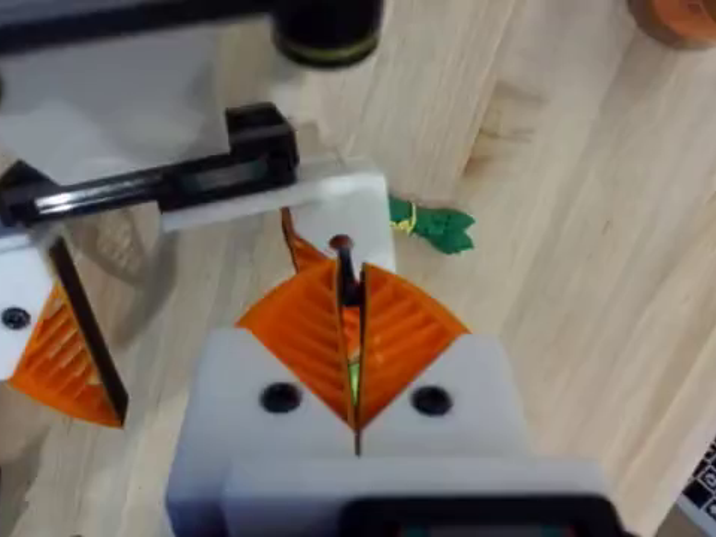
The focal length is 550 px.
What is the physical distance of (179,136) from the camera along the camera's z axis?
156 mm

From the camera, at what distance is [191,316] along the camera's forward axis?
0.416 metres

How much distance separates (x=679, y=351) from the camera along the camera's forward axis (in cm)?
55.6

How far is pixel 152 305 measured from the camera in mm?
405

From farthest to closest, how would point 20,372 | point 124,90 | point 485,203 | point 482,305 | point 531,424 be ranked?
point 531,424, point 482,305, point 485,203, point 20,372, point 124,90

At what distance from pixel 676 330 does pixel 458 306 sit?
238 millimetres

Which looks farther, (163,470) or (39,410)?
(163,470)

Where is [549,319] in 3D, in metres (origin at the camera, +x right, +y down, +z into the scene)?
(0.173, 0.047, 0.500)

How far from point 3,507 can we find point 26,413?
95mm

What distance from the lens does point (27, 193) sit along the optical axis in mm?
172

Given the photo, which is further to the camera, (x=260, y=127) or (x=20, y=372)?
(x=20, y=372)

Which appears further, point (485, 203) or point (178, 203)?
point (485, 203)

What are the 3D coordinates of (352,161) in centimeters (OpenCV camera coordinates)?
(-0.2, -4.2, 21.5)

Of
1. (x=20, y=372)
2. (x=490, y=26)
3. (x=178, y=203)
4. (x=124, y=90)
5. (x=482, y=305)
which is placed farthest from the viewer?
(x=482, y=305)

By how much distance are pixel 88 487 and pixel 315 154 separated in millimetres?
334

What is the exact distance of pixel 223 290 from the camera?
0.413 metres

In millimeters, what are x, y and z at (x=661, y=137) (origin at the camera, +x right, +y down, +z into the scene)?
(250, -108, 455)

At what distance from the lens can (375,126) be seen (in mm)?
393

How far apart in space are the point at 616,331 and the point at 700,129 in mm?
192

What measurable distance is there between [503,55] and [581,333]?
0.873 feet

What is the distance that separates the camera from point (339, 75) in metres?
0.373

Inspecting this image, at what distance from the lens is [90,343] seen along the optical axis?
0.735ft

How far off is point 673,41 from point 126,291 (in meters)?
0.457
